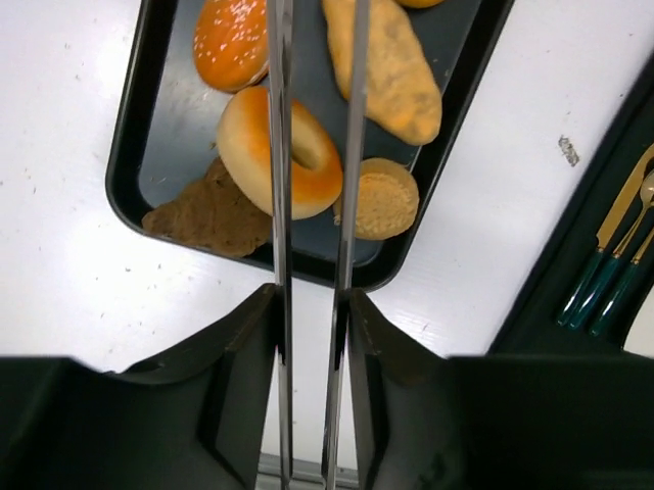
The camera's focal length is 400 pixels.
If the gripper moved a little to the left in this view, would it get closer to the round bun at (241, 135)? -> Yes.
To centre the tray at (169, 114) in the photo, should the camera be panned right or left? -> Left.
